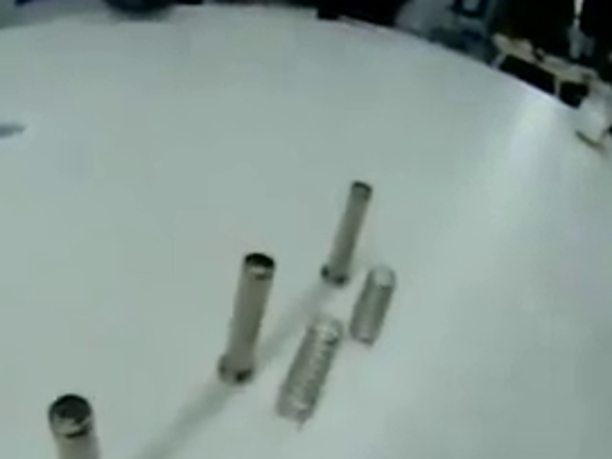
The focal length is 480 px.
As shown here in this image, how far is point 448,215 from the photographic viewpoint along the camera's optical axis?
373mm

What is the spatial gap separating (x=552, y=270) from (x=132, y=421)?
33.0 cm

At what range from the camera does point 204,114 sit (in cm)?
44.6

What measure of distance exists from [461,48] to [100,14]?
261.6 centimetres

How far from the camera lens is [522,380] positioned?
0.765ft

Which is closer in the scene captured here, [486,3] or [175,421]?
[175,421]

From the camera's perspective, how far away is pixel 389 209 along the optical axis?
1.164 ft

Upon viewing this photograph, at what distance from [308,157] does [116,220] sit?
184 mm

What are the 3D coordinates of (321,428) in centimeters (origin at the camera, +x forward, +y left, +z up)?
(17.9, -0.8, -7.8)

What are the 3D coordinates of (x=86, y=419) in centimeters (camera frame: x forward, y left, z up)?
(9.7, 5.1, -4.4)

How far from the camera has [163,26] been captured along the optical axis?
876 mm

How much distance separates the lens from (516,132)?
73.7 cm

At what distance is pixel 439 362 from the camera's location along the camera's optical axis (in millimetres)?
228

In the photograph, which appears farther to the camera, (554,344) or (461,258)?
(461,258)

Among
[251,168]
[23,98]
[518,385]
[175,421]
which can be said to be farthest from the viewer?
[23,98]

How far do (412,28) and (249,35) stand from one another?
62.70 inches

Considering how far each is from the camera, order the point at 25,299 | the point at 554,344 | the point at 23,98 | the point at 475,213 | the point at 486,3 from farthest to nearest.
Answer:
the point at 486,3, the point at 23,98, the point at 475,213, the point at 554,344, the point at 25,299

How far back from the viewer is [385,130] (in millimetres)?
521

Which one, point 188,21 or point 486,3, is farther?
point 486,3

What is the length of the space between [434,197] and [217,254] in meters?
0.212

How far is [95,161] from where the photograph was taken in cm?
32.7

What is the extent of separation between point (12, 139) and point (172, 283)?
23.2 cm

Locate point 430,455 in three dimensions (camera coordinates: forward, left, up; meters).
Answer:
(0.180, -0.055, -0.090)
